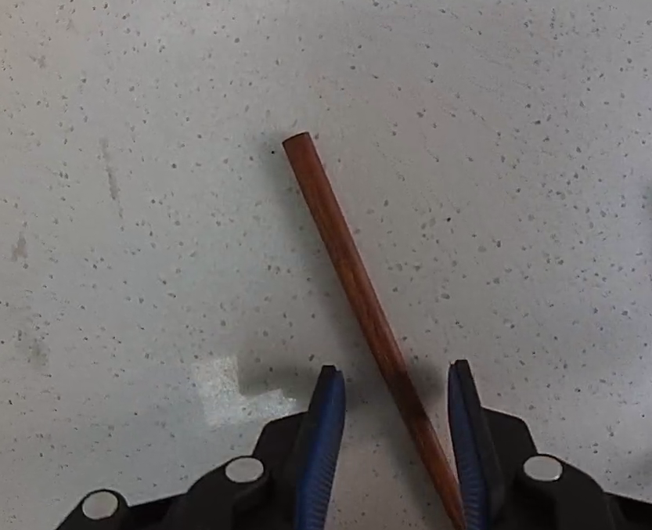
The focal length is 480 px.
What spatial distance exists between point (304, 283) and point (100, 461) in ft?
0.305

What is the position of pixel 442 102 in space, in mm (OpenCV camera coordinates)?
(31, -45, 125)

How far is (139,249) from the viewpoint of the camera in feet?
0.437

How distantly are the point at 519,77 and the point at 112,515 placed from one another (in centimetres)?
14.3

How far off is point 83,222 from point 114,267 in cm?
1.8

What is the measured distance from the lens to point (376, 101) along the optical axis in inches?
4.96

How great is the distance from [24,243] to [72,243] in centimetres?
2.1

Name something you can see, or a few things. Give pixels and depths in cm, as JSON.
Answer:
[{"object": "dark red-brown chopstick", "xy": [360, 288], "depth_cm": 12.7}]

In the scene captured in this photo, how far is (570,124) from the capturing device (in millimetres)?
122

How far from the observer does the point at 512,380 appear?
0.419 ft

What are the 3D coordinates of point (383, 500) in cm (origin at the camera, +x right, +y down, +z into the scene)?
(1.5, 7.1, 13.3)

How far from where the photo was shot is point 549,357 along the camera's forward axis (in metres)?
0.127

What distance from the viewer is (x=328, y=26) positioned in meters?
0.126

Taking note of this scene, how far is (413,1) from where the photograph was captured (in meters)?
0.123

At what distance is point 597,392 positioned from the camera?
0.126 meters
